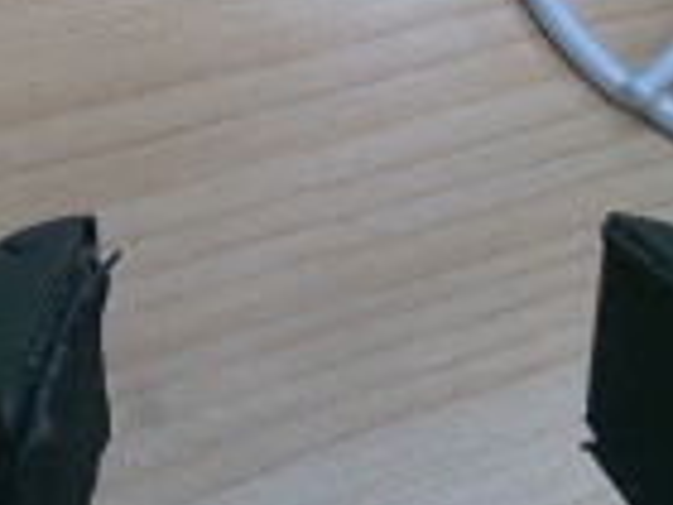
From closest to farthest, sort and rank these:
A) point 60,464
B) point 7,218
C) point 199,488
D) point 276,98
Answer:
point 60,464, point 199,488, point 7,218, point 276,98

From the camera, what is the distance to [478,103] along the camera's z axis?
0.655ft

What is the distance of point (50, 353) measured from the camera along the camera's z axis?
0.263ft

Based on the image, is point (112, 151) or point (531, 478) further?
point (112, 151)

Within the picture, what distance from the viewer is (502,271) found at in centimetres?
17.8

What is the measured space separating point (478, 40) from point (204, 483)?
0.11 meters

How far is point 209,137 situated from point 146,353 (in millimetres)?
45

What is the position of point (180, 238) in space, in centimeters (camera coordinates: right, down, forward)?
(-2.6, -0.2, 17.2)

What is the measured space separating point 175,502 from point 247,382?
22 millimetres

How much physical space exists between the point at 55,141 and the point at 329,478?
0.248 ft

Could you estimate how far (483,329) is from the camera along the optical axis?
171 millimetres

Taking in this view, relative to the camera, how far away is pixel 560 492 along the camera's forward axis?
6.18 inches

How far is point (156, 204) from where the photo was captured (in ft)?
0.57

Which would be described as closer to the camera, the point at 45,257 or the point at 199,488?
the point at 45,257

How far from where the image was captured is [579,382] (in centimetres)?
16.8

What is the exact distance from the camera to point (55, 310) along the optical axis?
0.276 feet

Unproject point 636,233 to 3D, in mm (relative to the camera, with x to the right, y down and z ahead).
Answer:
(27, -2, 96)

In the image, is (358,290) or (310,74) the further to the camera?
(310,74)

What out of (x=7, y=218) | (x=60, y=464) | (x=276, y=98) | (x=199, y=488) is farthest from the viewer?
(x=276, y=98)

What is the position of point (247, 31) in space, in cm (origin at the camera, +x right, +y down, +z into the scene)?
(-1.8, -4.3, 20.2)

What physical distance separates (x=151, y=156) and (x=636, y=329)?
4.19 inches

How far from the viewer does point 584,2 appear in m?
0.22
